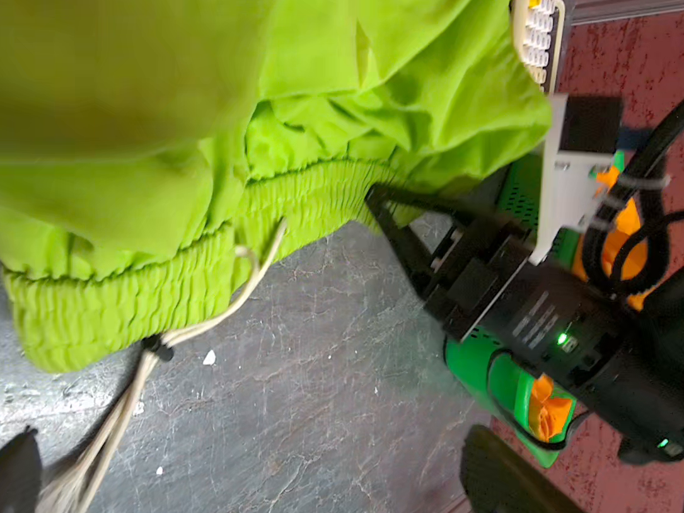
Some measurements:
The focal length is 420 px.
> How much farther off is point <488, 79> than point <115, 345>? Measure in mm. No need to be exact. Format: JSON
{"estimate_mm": 67}
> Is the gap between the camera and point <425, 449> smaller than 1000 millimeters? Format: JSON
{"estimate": true}
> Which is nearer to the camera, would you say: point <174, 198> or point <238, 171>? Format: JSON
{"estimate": "point <174, 198>"}
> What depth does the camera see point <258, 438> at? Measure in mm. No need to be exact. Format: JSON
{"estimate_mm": 305}
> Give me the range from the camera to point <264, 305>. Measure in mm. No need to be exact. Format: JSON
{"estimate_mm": 282}
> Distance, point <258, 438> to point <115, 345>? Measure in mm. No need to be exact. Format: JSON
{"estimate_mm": 151}
